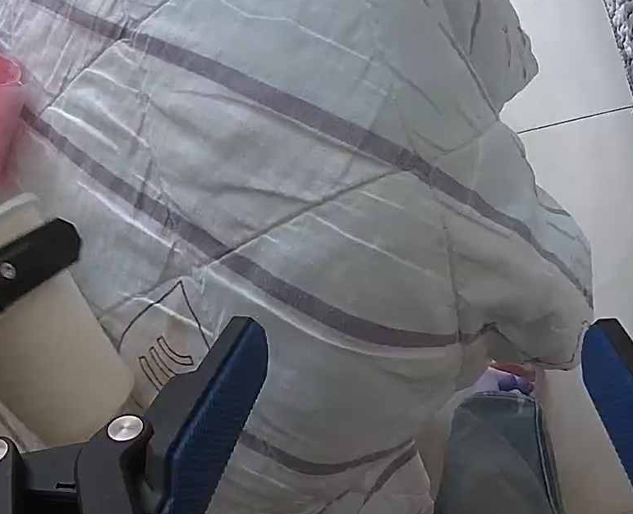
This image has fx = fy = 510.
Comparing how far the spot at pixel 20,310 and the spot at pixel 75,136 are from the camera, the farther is the spot at pixel 75,136.
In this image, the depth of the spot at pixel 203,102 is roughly 18.4 centimeters.
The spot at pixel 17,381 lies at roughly 16.9 centimeters from the camera.
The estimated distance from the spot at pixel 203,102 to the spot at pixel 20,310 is 10.5 centimeters.
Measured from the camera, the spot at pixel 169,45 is 18.9 centimeters away.
